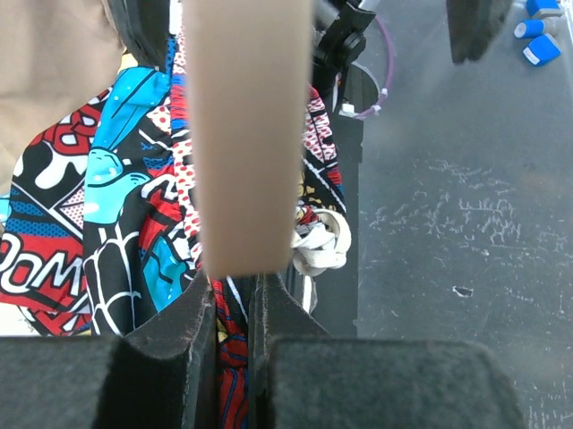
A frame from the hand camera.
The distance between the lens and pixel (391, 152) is 20.7 inches.
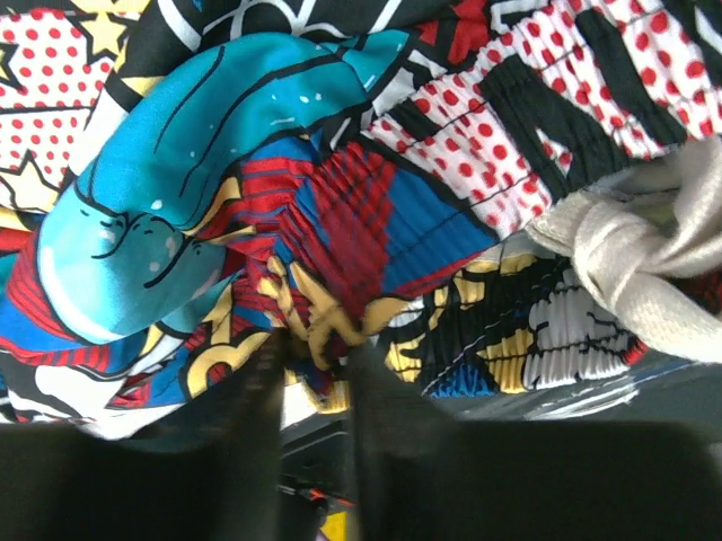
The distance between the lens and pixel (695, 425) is 9.3 inches.
